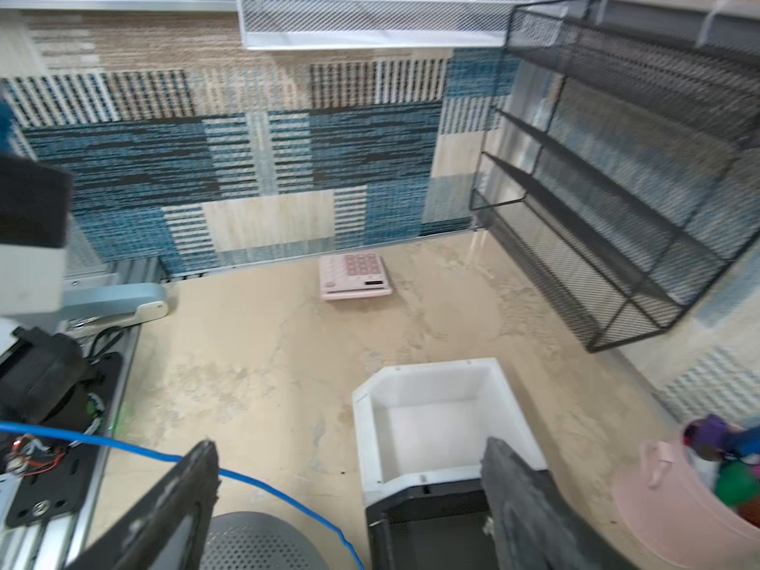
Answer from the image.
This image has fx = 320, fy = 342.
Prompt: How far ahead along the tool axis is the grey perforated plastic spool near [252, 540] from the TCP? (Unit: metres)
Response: 0.10 metres

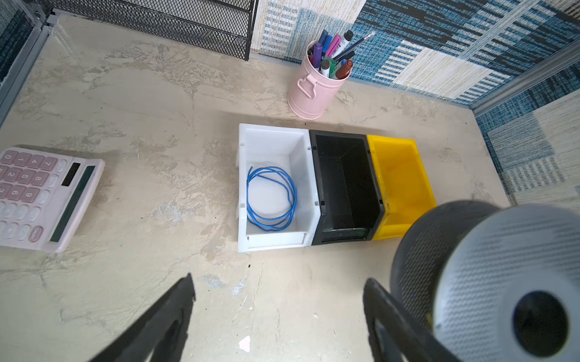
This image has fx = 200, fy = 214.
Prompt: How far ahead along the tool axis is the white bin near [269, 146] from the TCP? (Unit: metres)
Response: 0.30 metres

